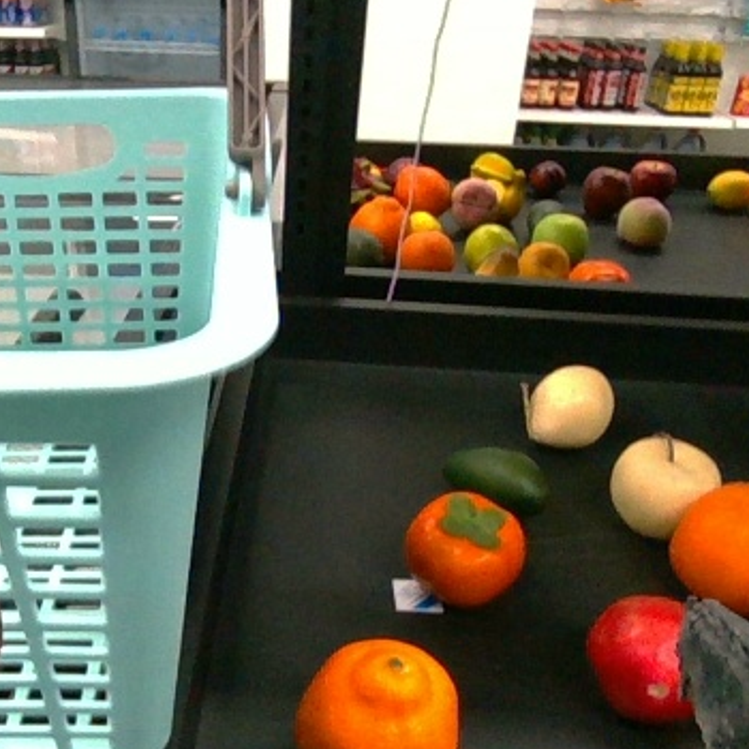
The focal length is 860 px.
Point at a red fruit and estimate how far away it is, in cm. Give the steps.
Position in the image: (632, 638)
Opposite edges: (632, 595), (643, 721)
Span in pixels = √((643 − 632)² + (721 − 595)²) = 126 px
Real span ≈ 7.9 cm
Distance = focal length × real span ÷ span in pixels = 860 × 7.9 ÷ 126 = 53.9 cm
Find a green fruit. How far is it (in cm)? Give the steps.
Position in the image: (503, 476)
Opposite edges: (452, 456), (547, 495)
Span in pixels = √((547 − 452)² + (495 − 456)²) = 103 px
Real span ≈ 8.8 cm
Distance = focal length × real span ÷ span in pixels = 860 × 8.8 ÷ 103 = 73.5 cm
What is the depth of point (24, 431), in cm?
20.4
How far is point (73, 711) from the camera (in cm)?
29.5
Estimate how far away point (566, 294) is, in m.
0.98
